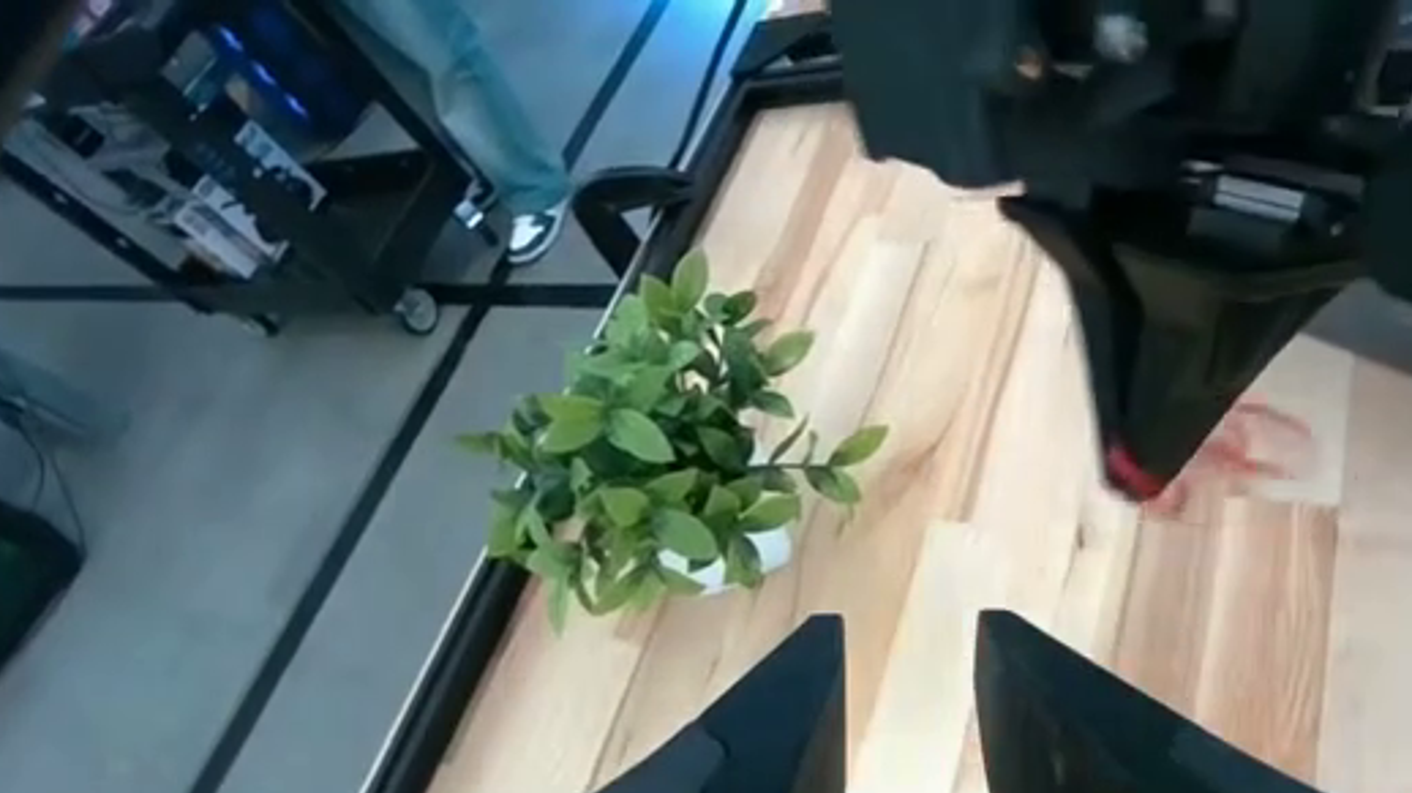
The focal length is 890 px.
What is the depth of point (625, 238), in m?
0.655
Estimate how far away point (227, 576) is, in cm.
201.4
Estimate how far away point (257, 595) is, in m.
1.945
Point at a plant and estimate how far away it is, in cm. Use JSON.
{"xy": [647, 480], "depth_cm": 33.3}
